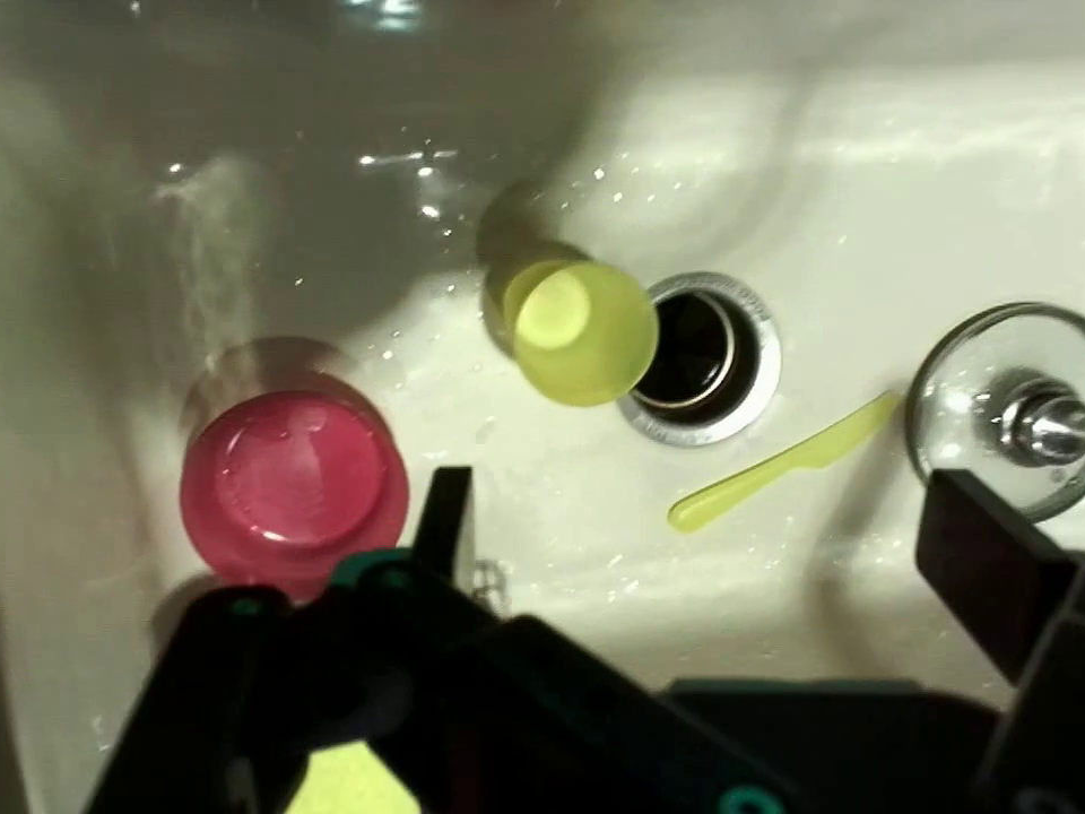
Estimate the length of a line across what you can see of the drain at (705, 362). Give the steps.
Actual span ≈ 11.0 cm
Edge pixels: (683, 445), (729, 277)
Span in the image = √((729 - 683)² + (445 - 277)²) = 174 px
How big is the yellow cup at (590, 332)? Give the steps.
Actual span ≈ 7.5 cm
Edge pixels: (510, 332), (657, 332)
Span in the image = 657 - 510 = 147 px
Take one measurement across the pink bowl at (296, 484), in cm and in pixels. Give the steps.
Actual span ≈ 12.1 cm
Edge pixels: (199, 551), (386, 428)
Span in the image = √((386 - 199)² + (551 - 428)²) = 224 px
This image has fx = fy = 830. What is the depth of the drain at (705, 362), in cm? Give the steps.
Distance from the camera = focal length × actual span / span in the image = 830 × 11.0 / 174 = 52.5 cm
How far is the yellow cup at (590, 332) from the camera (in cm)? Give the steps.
Distance from the camera = focal length × actual span / span in the image = 830 × 7.5 / 147 = 42.3 cm
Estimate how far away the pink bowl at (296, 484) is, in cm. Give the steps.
Distance from the camera = focal length × actual span / span in the image = 830 × 12.1 / 224 = 44.8 cm
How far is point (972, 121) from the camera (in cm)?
50.2
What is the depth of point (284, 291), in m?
0.466
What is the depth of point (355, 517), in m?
0.479
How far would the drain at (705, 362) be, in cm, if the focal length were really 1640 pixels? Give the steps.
Distance from the camera = focal length × actual span / span in the image = 1640 × 11.0 / 174 = 103.7 cm
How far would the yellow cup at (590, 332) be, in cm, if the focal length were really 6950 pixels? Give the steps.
Distance from the camera = focal length × actual span / span in the image = 6950 × 7.5 / 147 = 354.6 cm
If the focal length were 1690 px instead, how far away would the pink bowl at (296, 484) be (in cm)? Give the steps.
Distance from the camera = focal length × actual span / span in the image = 1690 × 12.1 / 224 = 91.3 cm
